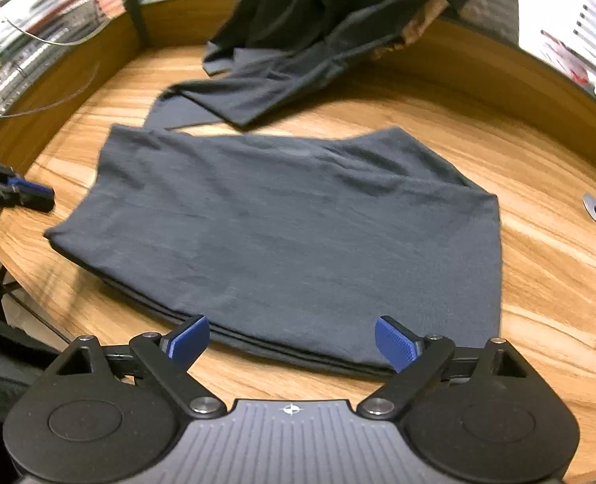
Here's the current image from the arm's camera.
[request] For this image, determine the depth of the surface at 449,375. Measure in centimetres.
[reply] 7.6 centimetres
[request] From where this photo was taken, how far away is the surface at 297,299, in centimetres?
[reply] 24.6 centimetres
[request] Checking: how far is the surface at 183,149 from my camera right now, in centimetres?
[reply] 31.3 centimetres
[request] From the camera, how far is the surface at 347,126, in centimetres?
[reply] 38.1 centimetres
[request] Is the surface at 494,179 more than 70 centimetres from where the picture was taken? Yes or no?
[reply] no
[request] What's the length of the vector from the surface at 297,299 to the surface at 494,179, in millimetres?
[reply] 322 millimetres
